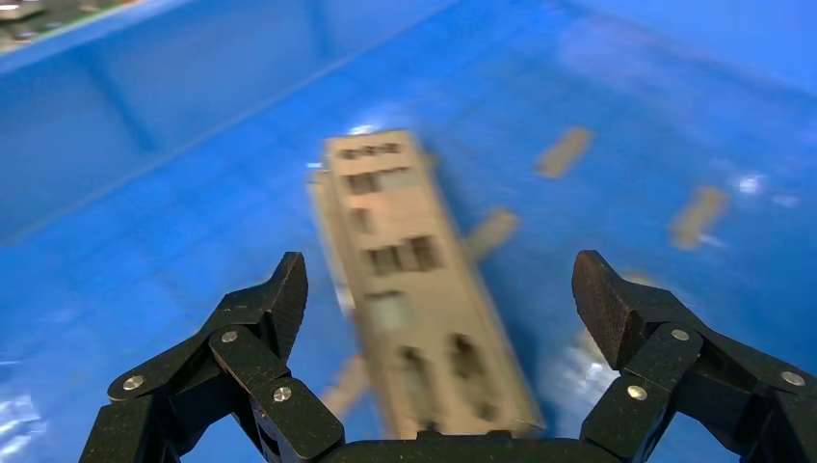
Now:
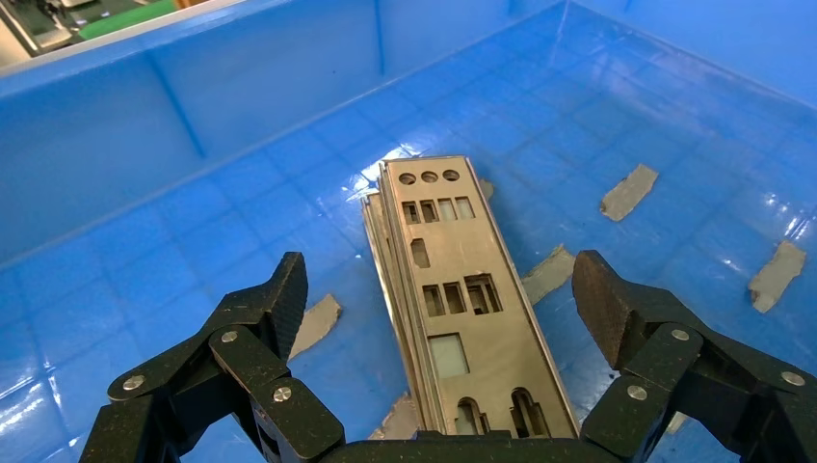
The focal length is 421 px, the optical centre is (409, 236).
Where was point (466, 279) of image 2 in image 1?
[410, 242]
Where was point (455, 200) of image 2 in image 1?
[397, 170]
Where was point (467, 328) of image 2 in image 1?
[408, 286]
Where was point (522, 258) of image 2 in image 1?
[463, 220]
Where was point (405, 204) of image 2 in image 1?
[345, 178]
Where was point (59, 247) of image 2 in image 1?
[6, 249]
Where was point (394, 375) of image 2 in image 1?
[345, 338]
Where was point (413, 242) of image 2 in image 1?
[355, 212]
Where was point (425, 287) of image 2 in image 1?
[368, 252]
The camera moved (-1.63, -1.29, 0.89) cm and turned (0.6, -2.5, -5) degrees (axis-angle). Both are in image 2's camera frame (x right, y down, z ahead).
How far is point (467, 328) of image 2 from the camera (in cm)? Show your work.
Match in image 1: (408, 286)
Lens distortion: small
With the camera's turn undone = (408, 286) rotated by (-0.6, 2.5, 5) degrees = (422, 291)
Shift in x = 422 - 467 = -45 px
Pixels from centre = 422 - 409 = 13 px
Depth = (focal length * move right - pixels from centre * move ahead) / shift = (421 * (-1.63) - 13 * 0.89) / (-45) = (-686.23 - 11.57) / (-45) = -697.8 / (-45) = 15.5 cm
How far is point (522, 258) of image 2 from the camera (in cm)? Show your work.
Match in image 1: (463, 220)
Lens distortion: small
With the camera's turn undone = (463, 220) rotated by (-0.6, 2.5, 5) degrees = (483, 230)
Shift in x = 483 - 522 = -39 px
Pixels from centre = 483 - 409 = 74 px
Depth = (focal length * move right - pixels from centre * move ahead) / shift = (421 * (-1.63) - 74 * 0.89) / (-39) = (-686.23 - 65.86) / (-39) = -752.09 / (-39) = 19.3 cm
